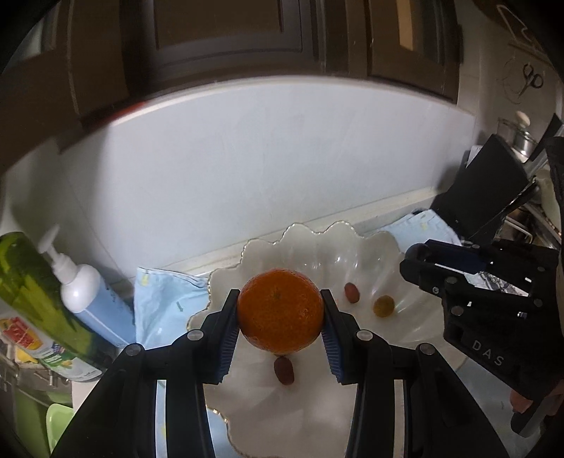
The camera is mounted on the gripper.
<question>Estimate the distance that separates the spot at pixel (435,308) and the spot at pixel (288,82).
(A) 0.066 m
(B) 0.138 m
(C) 0.292 m
(D) 0.617 m</question>
<answer>C</answer>
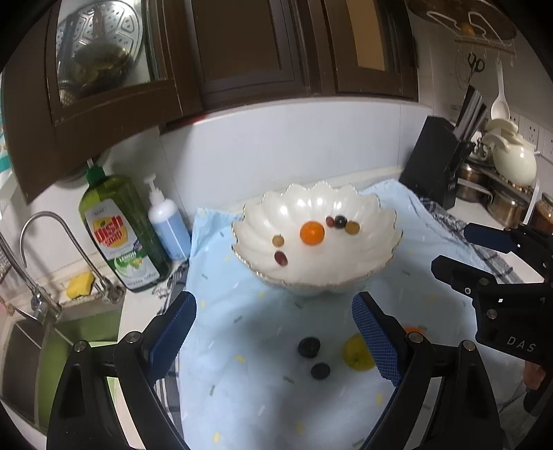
<question>Estimate the distance that separates the spot at pixel (246,284) and the spot at pixel (334,165).
(A) 0.159 m
(B) 0.710 m
(C) 0.336 m
(D) 1.499 m</question>
<answer>C</answer>
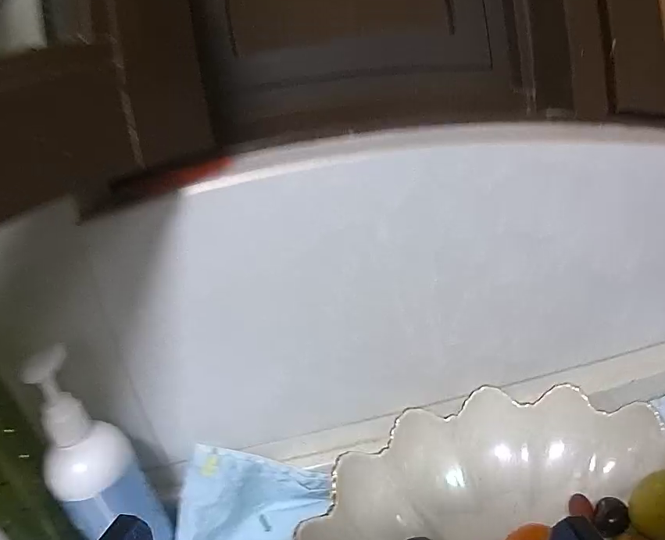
<question>Estimate the distance that separates the spot at pixel (48,310) and the spot at pixel (184,287).
(A) 0.248 m
(B) 0.092 m
(C) 0.151 m
(D) 0.406 m</question>
<answer>B</answer>
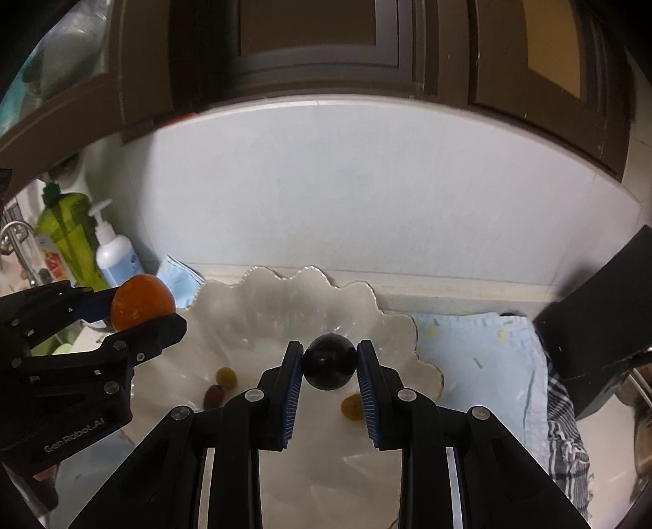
<question>Estimate the distance that separates the spot at pixel (387,292) and the spot at pixel (280,301).
(A) 0.124 m
(B) 0.030 m
(C) 0.061 m
(D) 0.014 m</question>
<answer>A</answer>
